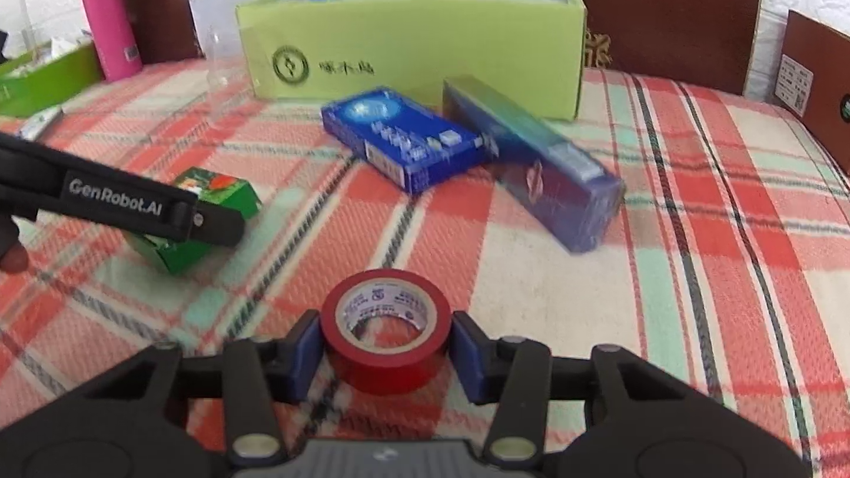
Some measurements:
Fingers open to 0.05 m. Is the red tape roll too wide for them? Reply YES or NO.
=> NO
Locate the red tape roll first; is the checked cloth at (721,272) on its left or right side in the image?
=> right
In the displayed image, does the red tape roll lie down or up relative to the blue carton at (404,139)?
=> down
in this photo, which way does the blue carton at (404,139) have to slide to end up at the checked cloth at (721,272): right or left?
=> right
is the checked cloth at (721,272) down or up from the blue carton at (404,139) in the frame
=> down
